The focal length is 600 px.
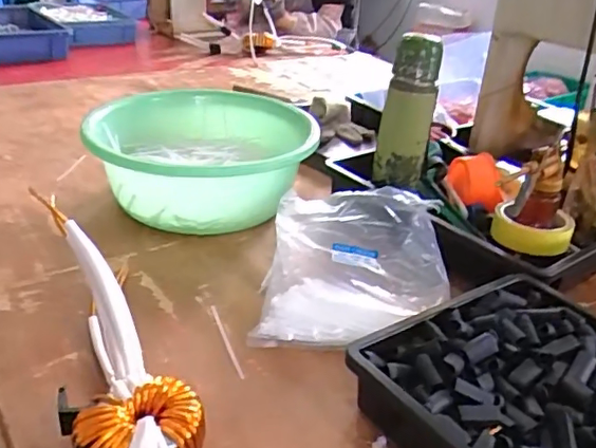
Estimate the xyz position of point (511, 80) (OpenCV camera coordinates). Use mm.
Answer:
(359, -240, 1001)

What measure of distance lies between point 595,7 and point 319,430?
2.198 ft

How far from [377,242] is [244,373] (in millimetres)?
226

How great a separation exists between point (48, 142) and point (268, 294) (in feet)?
1.98

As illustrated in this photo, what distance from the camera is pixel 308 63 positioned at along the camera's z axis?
1719 millimetres

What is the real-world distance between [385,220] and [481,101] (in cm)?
41.8

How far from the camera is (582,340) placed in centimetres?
53.7

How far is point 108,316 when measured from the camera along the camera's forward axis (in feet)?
1.74

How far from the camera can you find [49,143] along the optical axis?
1.03 metres

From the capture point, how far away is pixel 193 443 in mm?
445

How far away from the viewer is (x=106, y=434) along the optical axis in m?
0.43

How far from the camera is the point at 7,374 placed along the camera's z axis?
0.54 metres

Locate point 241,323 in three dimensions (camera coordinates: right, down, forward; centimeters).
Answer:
(-5.9, 10.4, 62.2)

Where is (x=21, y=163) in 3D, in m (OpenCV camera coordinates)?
(-0.449, -0.099, 0.968)

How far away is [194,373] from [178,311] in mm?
99

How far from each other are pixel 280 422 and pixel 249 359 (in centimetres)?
8.8

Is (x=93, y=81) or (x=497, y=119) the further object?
(x=93, y=81)

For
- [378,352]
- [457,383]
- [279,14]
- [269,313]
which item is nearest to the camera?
[457,383]

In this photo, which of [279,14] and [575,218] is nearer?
[575,218]

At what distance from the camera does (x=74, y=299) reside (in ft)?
2.12

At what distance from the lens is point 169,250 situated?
0.75 meters

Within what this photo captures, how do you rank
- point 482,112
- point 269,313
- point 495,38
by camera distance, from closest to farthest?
1. point 269,313
2. point 495,38
3. point 482,112
